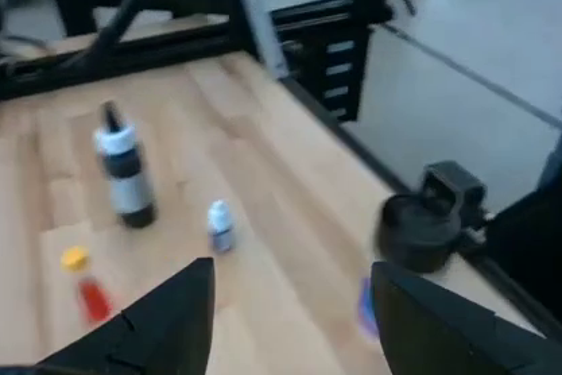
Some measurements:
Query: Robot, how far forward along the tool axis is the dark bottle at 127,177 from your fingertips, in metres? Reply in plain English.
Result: The forward offset of the dark bottle at 127,177 from the gripper's fingertips along the tool axis is 0.244 metres.
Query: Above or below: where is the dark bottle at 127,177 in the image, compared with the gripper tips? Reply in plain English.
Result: The dark bottle at 127,177 appears above the gripper tips in the image.
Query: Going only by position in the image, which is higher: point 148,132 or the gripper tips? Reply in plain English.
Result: In the image, point 148,132 appears higher than the gripper tips.
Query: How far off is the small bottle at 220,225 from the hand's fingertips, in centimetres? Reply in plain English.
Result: Measured at the fingertips, my distance to the small bottle at 220,225 is 24.7 centimetres.
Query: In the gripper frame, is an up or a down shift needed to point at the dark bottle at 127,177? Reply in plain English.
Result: To aim directly at the dark bottle at 127,177, the end effector must shift, in its own frame, down.
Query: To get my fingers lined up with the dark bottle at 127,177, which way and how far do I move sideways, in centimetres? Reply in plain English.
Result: The lateral offset of the dark bottle at 127,177 from the gripper fingertips is 11.4 centimetres left.
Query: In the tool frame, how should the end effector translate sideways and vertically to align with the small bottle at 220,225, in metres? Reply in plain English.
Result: The sideways and vertical offset from the gripper's axis to the small bottle at 220,225 is 0.038 metres left and 0.084 metres down.
